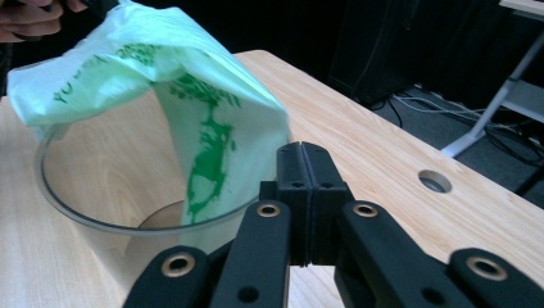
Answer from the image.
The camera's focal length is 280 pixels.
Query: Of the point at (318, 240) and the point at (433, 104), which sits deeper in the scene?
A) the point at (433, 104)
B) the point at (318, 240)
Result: A
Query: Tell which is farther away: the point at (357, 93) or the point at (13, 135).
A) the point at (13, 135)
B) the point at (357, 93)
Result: B
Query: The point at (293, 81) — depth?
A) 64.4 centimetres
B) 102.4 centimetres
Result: A
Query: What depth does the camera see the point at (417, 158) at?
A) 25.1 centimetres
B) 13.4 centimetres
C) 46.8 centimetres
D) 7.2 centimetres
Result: C
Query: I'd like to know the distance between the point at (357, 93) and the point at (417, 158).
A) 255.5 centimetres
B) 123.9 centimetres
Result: B
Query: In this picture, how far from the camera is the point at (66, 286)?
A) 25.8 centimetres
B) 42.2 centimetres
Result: A
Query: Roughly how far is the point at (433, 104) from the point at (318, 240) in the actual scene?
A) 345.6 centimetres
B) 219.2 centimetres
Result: B
